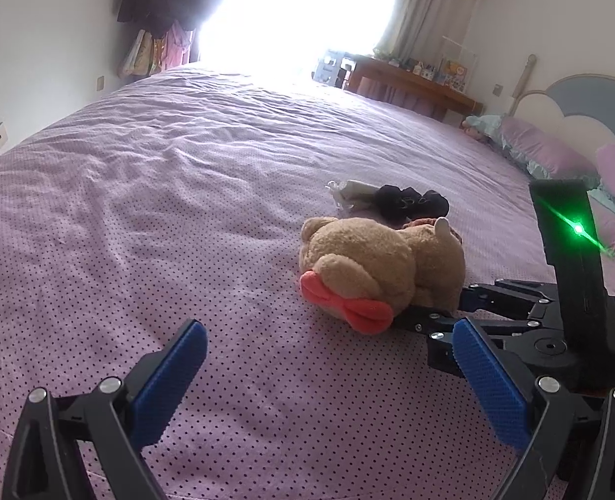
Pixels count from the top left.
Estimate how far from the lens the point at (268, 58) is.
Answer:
roughly 223.7cm
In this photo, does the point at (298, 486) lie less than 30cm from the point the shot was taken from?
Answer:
yep
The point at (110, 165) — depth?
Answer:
roughly 27.0cm
